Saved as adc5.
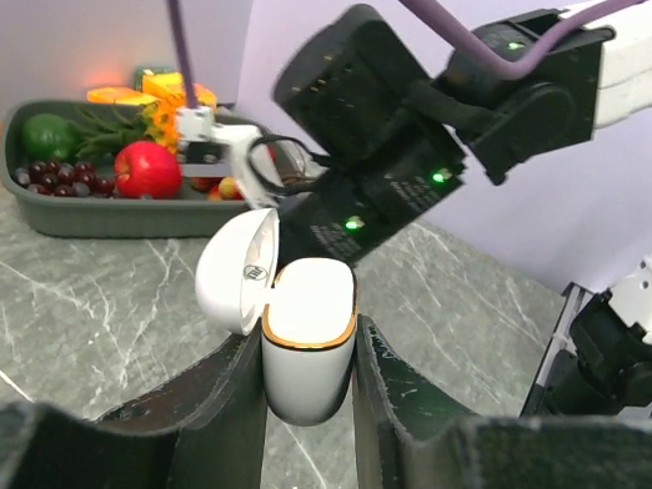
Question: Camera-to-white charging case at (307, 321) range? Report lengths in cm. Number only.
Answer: 11.5

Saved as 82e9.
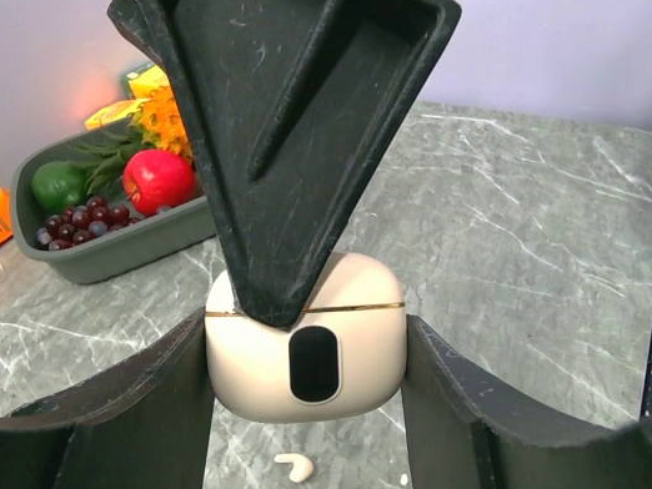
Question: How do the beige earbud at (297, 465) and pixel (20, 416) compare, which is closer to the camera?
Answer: pixel (20, 416)

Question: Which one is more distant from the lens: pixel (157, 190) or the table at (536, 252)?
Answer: pixel (157, 190)

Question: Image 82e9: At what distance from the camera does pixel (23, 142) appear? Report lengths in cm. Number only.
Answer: 67.2

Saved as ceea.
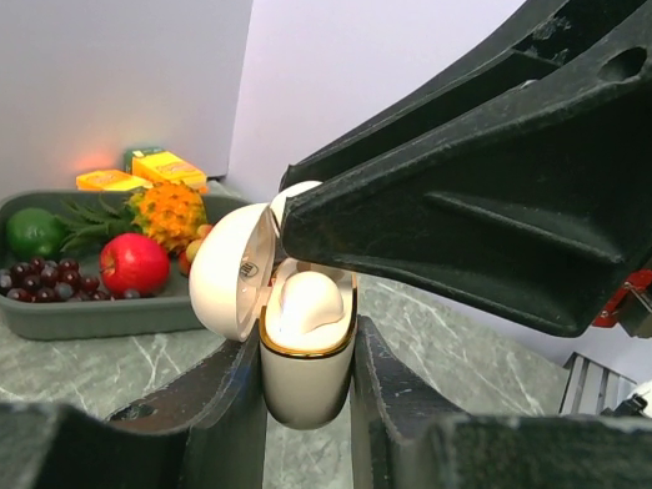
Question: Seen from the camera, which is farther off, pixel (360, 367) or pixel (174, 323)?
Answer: pixel (174, 323)

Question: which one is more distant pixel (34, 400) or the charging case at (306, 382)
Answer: pixel (34, 400)

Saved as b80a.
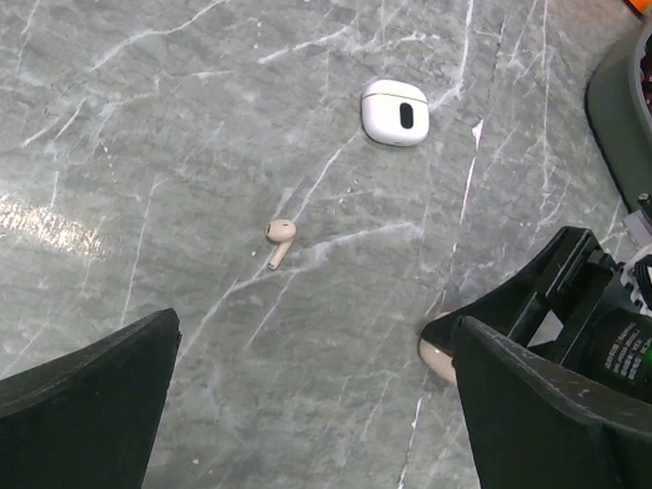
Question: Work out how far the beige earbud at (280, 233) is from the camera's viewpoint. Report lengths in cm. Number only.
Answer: 31.0

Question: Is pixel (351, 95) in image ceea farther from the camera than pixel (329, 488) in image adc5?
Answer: yep

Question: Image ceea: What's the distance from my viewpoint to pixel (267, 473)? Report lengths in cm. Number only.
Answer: 44.7

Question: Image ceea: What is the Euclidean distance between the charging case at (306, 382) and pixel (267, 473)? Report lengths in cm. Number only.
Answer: 39.0

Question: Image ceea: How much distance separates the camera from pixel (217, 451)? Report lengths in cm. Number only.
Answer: 7.0

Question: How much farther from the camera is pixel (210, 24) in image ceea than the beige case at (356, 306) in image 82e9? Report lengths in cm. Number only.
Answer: 68.5

